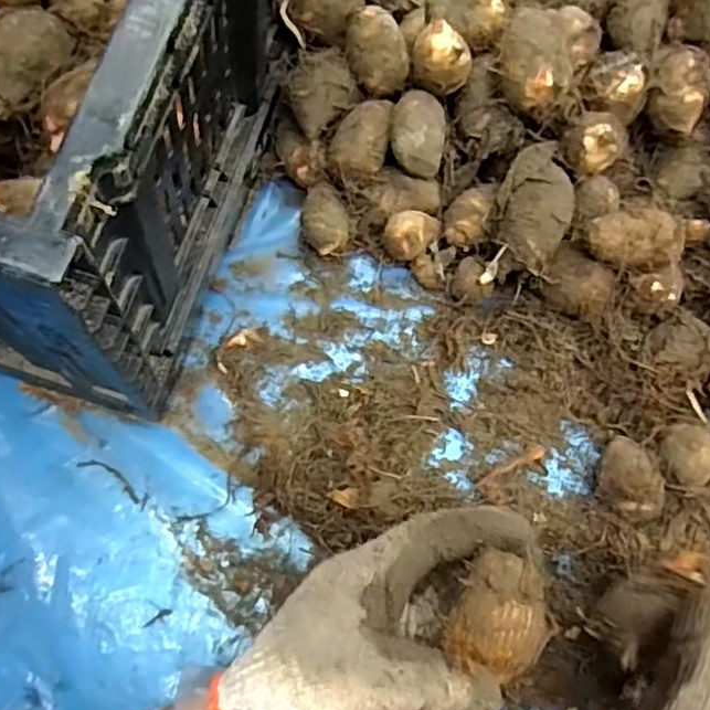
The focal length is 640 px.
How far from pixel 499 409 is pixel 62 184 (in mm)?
280

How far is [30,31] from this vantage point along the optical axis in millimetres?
332

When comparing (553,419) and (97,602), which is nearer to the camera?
(97,602)

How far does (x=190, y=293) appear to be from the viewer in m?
0.373

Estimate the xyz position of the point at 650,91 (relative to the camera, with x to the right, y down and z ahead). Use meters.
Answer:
(0.171, -0.151, 0.383)

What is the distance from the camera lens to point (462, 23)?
37.9cm

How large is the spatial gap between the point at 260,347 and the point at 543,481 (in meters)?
0.193

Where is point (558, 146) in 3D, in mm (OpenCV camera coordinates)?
(119, -122, 389)

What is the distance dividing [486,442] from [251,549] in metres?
0.155

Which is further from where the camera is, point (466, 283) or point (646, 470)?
point (466, 283)

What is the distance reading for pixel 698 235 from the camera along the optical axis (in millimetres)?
394

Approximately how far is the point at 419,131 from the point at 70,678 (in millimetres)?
366

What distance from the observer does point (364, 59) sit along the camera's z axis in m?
0.390

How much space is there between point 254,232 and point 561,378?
0.217 metres

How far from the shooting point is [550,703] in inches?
13.52

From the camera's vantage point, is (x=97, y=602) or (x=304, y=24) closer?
(x=97, y=602)

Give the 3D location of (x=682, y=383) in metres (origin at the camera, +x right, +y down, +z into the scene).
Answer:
(0.186, 0.017, 0.366)

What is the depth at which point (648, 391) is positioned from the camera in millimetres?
374

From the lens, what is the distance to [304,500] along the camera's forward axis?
0.372 meters

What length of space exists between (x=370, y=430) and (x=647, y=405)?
164 mm

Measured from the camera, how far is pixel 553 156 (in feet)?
1.276
